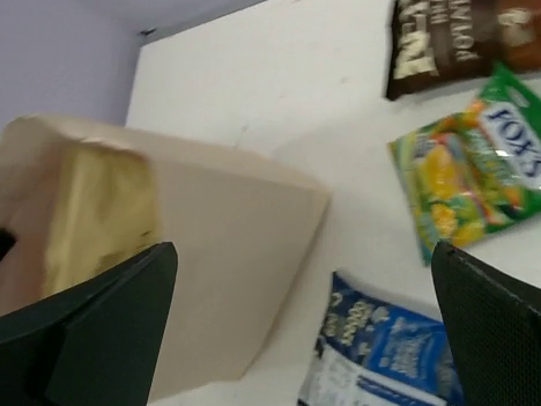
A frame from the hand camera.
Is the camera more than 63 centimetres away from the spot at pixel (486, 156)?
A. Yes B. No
B
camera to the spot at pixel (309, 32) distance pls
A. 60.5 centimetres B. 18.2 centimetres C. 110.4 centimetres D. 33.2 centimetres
A
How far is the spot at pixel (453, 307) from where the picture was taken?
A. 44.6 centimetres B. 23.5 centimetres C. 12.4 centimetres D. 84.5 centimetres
C
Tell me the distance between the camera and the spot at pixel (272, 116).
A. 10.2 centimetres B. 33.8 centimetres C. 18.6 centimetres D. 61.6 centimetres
D
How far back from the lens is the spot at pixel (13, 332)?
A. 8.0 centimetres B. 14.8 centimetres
A
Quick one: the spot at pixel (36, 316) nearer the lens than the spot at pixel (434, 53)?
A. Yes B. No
A
